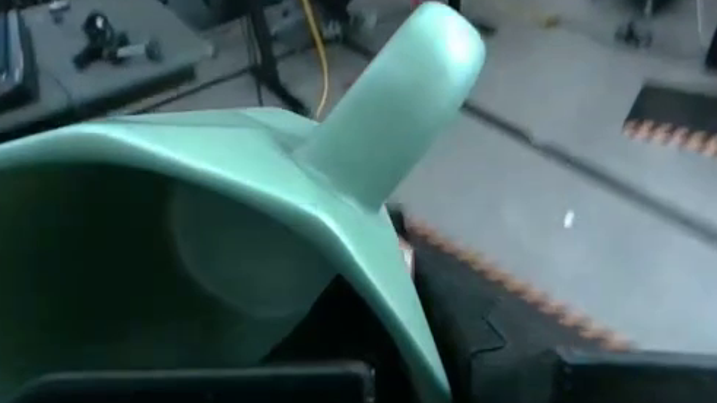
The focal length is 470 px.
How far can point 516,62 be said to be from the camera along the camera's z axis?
2800 millimetres

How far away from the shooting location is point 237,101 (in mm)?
2753

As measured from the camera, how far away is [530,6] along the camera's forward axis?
11.085 ft

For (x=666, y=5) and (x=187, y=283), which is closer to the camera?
(x=187, y=283)

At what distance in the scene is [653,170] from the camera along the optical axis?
198.3 centimetres

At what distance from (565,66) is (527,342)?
2.992m

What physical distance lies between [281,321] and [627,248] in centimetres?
183.9

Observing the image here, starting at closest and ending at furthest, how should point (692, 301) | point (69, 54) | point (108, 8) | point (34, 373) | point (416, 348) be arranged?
1. point (416, 348)
2. point (34, 373)
3. point (69, 54)
4. point (108, 8)
5. point (692, 301)

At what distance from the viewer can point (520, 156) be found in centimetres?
215.4

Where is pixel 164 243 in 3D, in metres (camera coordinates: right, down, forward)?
(-0.054, 0.012, 0.131)

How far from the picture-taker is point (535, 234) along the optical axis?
1797 mm

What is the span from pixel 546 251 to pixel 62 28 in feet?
5.266

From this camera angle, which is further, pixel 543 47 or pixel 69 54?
pixel 543 47

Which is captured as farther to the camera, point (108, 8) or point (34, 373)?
point (108, 8)

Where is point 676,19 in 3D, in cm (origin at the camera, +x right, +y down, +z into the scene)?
(200.9, -114.9, 296.9)

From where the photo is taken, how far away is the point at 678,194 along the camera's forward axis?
1859 millimetres

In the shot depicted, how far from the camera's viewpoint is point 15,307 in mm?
94

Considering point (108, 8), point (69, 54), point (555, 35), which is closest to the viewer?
point (69, 54)

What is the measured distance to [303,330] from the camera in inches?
2.64

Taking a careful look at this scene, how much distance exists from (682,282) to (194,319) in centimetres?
182.6

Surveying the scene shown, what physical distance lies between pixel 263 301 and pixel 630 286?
1722 mm

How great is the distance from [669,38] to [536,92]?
1.023 metres

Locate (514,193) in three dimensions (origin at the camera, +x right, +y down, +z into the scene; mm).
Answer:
(646, -34, 1976)
